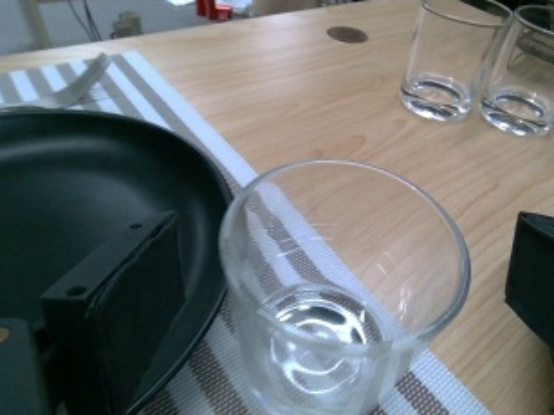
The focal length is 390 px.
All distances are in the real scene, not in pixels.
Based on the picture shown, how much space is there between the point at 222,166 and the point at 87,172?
0.081 meters

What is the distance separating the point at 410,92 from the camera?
0.330 m

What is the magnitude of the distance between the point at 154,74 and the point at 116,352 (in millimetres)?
329

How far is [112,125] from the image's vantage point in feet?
0.827

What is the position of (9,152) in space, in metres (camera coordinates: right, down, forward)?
(-0.156, -0.032, 0.243)

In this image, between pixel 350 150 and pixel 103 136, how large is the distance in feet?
0.547

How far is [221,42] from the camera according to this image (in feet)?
1.346

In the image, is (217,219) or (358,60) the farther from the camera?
(358,60)

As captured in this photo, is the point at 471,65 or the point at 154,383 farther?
the point at 471,65

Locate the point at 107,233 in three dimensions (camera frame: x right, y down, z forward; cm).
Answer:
(-8.8, 1.4, 21.2)

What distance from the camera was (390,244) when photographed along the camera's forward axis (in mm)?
159

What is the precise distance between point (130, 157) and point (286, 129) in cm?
11.7

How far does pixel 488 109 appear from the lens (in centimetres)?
32.6

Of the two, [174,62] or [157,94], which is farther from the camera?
[174,62]

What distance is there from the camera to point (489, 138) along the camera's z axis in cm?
31.3

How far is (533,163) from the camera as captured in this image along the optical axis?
0.292 metres

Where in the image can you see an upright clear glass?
(343, 291)

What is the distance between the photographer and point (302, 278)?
177 mm
